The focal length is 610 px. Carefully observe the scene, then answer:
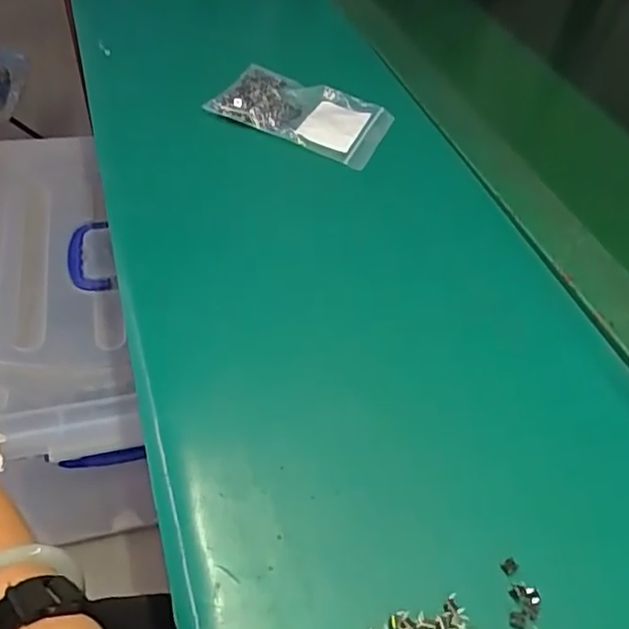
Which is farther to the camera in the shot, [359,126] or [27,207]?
[27,207]

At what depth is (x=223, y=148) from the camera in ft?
1.84

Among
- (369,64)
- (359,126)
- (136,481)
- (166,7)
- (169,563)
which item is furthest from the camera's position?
(136,481)

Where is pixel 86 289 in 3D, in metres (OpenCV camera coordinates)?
(-0.329, -0.037, 0.875)

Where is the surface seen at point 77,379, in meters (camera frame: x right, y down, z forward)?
(-0.301, 0.083, 0.768)

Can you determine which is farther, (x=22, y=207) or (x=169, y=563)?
(x=22, y=207)

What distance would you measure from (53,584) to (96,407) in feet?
1.64

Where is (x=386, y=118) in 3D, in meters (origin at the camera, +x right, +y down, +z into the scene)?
(0.066, -0.180, 0.559)

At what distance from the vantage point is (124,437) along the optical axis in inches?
28.36

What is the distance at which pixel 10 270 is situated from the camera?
0.93m

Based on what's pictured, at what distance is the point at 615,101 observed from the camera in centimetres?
113.1

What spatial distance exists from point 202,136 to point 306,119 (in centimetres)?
10.1

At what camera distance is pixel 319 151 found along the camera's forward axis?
0.53 meters

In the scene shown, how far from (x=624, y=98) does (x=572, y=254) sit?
2.827ft

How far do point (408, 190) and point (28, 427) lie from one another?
1.699ft

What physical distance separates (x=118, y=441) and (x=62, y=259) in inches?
13.65

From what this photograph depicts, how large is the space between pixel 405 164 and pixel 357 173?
4.6 centimetres

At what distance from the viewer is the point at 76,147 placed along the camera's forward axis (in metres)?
1.06

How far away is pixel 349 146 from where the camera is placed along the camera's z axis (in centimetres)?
53.0

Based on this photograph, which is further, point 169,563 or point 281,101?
point 281,101

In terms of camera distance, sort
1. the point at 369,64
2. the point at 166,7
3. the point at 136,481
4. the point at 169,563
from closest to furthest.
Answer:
1. the point at 169,563
2. the point at 369,64
3. the point at 166,7
4. the point at 136,481

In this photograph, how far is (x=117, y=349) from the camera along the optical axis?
31.64 inches

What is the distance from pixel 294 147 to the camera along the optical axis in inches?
20.68
